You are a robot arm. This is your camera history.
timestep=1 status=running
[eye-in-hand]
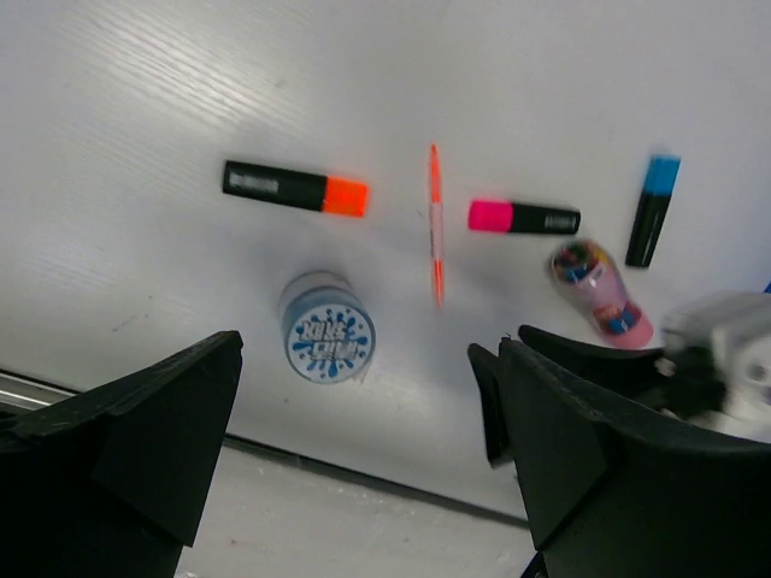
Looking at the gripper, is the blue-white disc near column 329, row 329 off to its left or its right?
left
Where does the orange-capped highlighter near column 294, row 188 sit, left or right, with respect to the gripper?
left
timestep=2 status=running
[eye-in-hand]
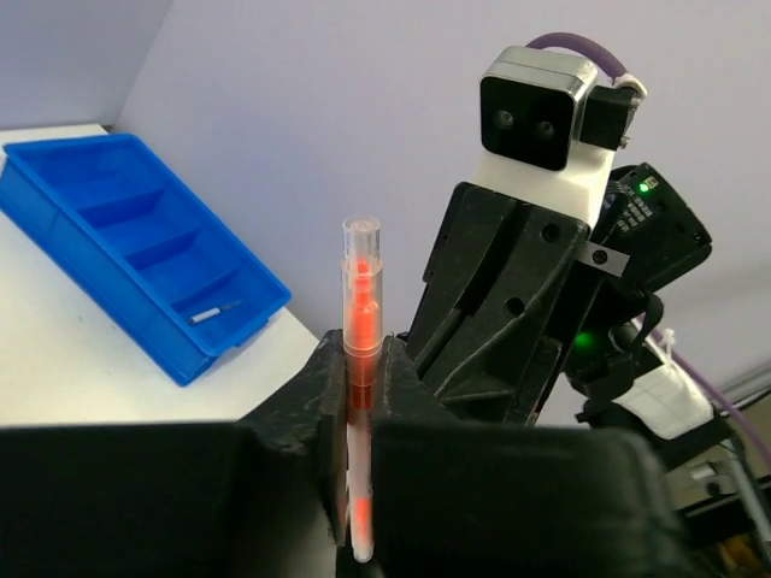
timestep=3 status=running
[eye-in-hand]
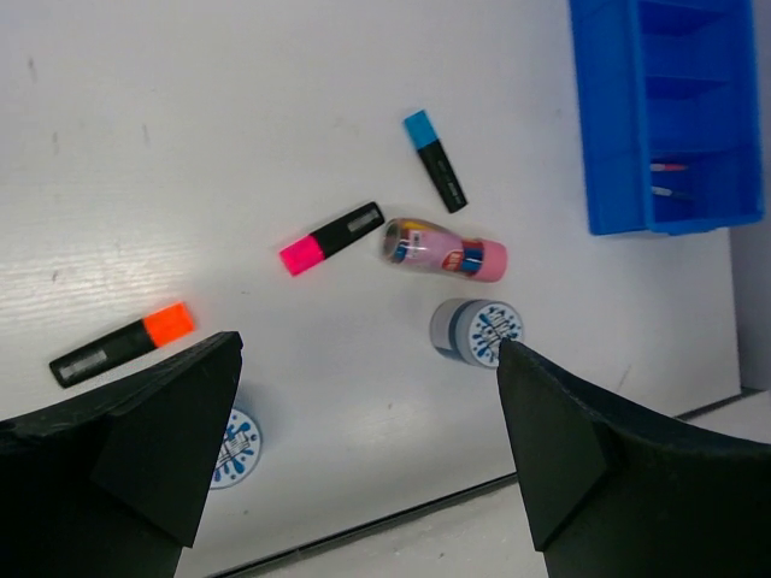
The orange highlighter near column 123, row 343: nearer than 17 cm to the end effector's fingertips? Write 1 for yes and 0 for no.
0
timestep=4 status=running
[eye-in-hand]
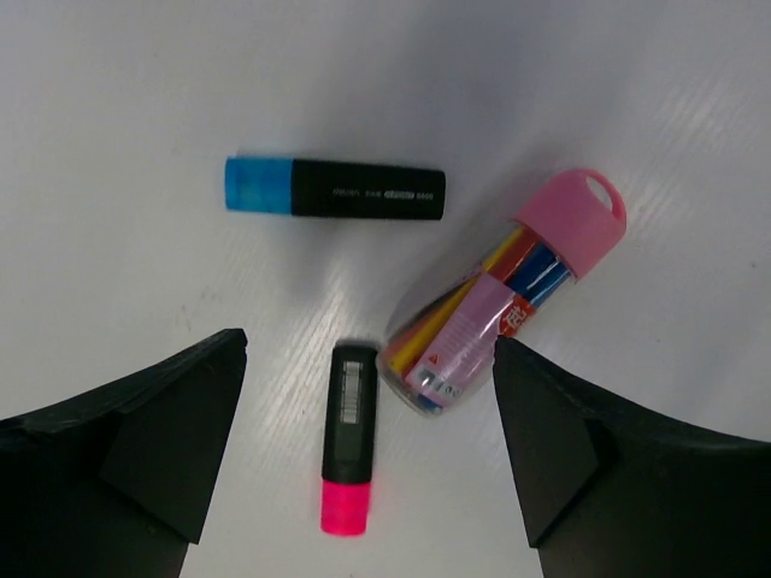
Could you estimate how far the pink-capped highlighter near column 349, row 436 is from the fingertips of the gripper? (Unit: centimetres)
11.5
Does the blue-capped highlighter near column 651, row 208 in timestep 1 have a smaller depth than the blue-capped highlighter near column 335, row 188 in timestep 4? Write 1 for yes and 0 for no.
0
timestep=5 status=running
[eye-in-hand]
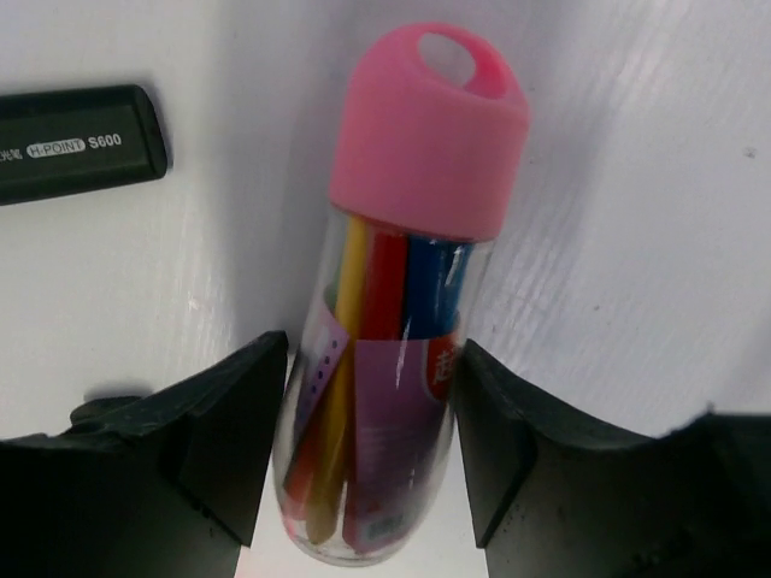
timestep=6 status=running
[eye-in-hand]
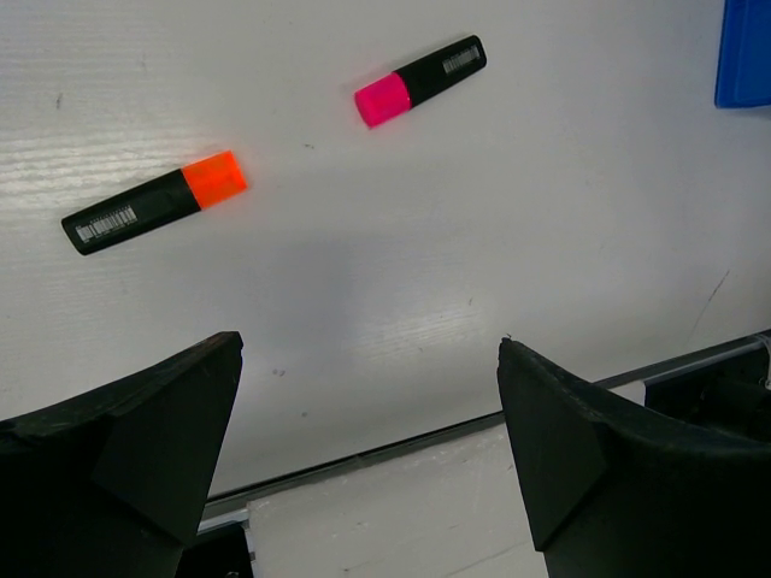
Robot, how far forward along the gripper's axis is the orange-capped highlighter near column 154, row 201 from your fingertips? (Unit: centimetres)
13.5
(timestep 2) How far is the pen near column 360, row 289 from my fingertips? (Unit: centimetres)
4.3
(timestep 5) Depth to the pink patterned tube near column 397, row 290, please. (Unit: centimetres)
10.7
